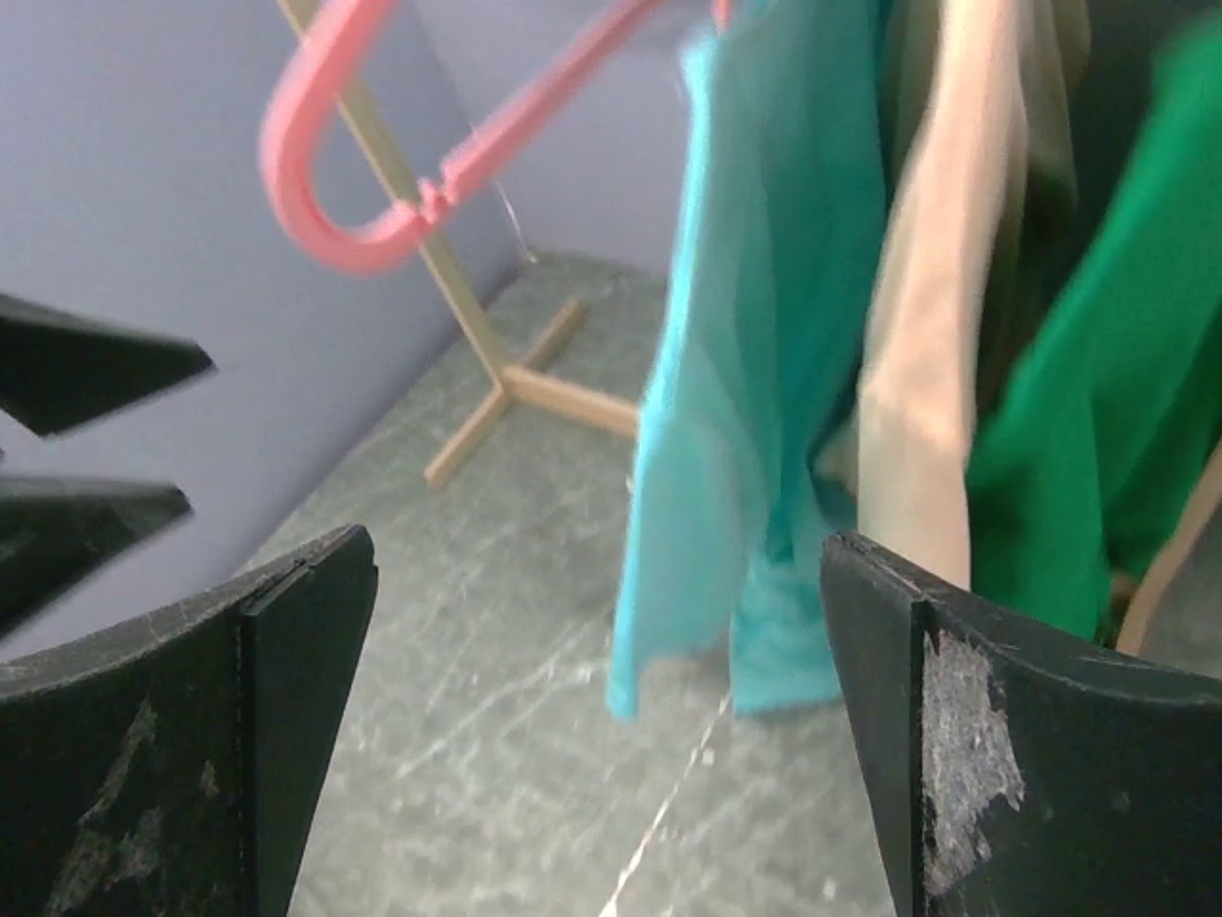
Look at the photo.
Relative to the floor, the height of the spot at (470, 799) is 0 in.
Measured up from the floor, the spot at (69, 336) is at 17 in.
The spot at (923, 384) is 15 in above the floor.
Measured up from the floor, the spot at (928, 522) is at 13 in.
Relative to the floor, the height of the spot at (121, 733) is 19 in.
